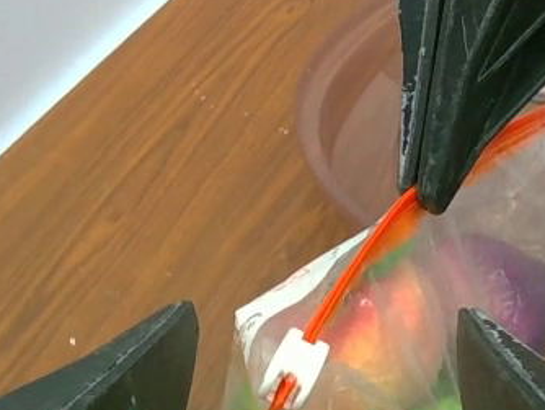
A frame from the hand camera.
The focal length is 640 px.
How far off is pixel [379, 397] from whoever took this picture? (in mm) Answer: 219 mm
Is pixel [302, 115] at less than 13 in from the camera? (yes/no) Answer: no
